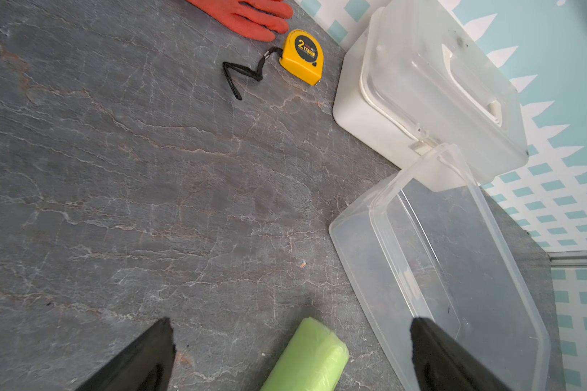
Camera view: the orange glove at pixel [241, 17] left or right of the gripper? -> I'm going with left.
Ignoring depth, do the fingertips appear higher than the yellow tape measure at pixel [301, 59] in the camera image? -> No.
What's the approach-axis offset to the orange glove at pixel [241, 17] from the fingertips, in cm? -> The orange glove at pixel [241, 17] is 30.1 centimetres ahead.
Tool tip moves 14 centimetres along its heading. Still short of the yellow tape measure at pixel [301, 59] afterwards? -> Yes.
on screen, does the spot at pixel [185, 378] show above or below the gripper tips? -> In the picture, the spot at pixel [185, 378] is below the gripper tips.
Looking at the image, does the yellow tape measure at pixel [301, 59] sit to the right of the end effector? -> Yes.
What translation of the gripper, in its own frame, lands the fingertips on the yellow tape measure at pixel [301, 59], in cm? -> The fingertips will meet the yellow tape measure at pixel [301, 59] after a gripper-frame move of 1.6 centimetres right, 9.7 centimetres up and 29.1 centimetres forward.
